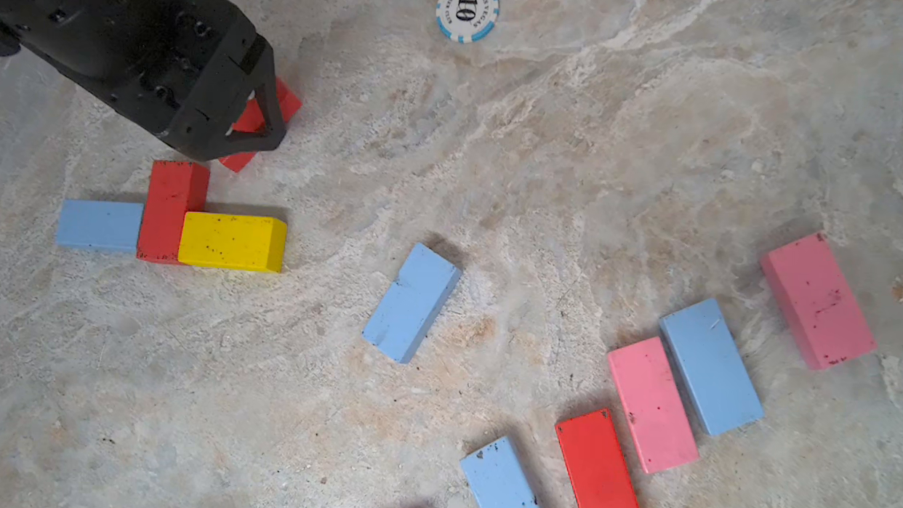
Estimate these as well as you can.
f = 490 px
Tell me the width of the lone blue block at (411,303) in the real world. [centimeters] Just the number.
3.0
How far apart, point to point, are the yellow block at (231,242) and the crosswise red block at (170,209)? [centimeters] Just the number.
4.9
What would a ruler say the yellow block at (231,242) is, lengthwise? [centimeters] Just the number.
6.5
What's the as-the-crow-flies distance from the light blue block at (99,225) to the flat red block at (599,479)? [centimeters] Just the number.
34.1
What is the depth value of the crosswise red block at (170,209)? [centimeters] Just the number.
30.8
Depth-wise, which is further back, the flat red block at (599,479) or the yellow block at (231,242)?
yellow block
